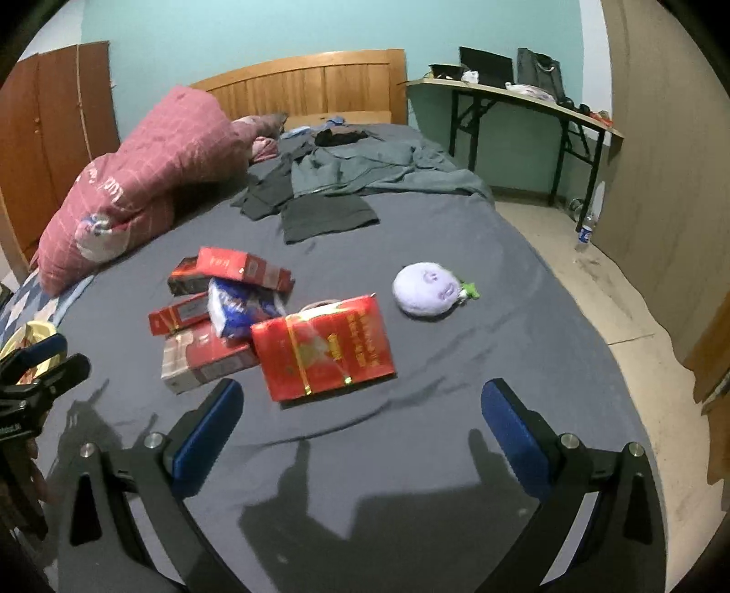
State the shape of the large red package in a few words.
Rectangular box

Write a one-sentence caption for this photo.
Red boxes, a blue packet and a light purple plush toy lie on a grey sheet in front of a robotic gripper.

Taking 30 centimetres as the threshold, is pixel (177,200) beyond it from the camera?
yes

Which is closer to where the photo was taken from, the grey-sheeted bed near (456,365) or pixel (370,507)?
pixel (370,507)

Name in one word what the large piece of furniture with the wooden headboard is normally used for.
Sleeping

